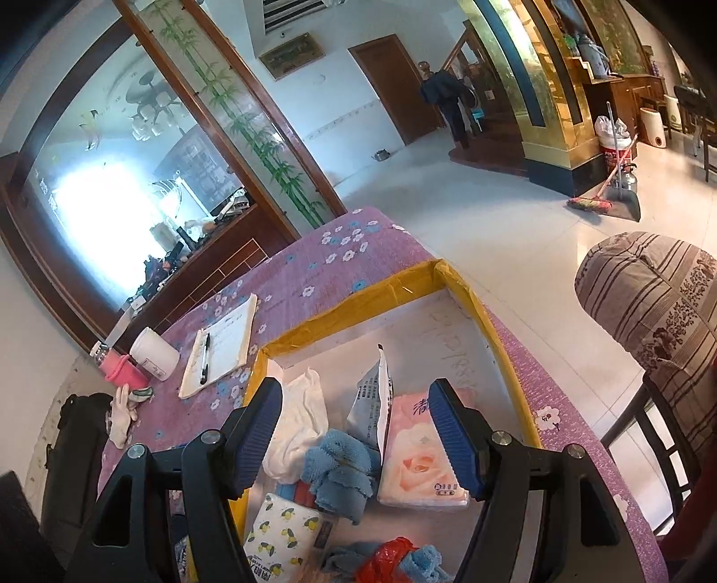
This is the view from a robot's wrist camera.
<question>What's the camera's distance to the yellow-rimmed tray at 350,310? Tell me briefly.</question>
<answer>Estimated at 10.8 in.</answer>
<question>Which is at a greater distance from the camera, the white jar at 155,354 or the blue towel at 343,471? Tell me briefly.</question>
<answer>the white jar</answer>
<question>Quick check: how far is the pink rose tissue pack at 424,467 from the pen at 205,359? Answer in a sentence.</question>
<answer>I get 17.5 in.</answer>
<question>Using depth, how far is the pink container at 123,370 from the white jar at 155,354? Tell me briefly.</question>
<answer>6.2 in</answer>
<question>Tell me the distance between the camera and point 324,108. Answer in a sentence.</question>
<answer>Its depth is about 132.8 in.</answer>
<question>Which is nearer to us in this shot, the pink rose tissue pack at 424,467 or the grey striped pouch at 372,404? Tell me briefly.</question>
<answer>the pink rose tissue pack</answer>
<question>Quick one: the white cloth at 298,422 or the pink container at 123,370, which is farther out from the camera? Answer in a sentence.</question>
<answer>It would be the pink container.</answer>
